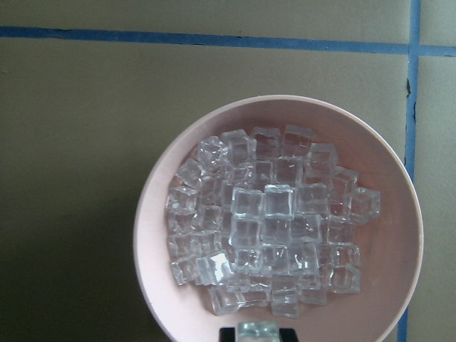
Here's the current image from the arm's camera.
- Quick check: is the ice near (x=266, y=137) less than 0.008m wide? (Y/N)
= N
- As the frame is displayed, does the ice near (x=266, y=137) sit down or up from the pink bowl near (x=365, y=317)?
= up
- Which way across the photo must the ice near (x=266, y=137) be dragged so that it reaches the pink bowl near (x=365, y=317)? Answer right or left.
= right
